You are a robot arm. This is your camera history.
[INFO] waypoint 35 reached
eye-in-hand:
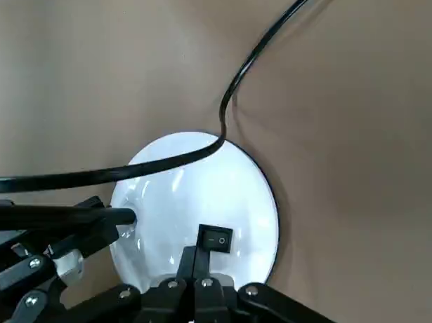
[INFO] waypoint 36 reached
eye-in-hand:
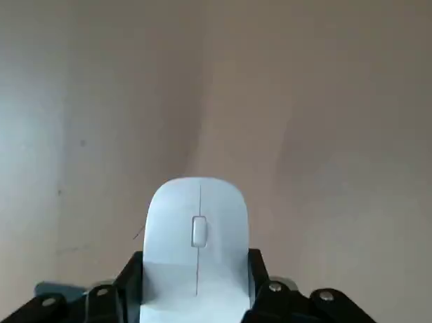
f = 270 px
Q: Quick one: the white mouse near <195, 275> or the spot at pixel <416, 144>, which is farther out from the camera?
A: The spot at pixel <416, 144>.
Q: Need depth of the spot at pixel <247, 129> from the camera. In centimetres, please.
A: 22.7 centimeters.
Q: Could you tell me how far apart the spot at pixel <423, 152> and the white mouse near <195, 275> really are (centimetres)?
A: 20.5 centimeters.
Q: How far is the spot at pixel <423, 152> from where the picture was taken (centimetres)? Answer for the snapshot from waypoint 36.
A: 21.9 centimeters.
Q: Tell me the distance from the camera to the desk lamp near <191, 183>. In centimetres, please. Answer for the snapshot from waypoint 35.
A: 20.1 centimeters.
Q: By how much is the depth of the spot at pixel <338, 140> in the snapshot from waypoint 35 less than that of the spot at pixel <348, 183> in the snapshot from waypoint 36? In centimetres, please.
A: 5.3 centimeters.
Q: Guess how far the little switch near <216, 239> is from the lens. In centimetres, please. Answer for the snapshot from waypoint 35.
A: 18.3 centimeters.
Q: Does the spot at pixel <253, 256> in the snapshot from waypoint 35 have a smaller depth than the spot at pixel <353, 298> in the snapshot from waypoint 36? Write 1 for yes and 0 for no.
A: 1
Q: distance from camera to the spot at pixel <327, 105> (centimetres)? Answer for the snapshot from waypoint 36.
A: 21.7 centimeters.
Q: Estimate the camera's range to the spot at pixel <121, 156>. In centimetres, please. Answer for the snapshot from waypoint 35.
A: 23.7 centimeters.
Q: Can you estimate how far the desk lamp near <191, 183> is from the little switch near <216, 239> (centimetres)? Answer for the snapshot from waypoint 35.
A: 4.5 centimeters.
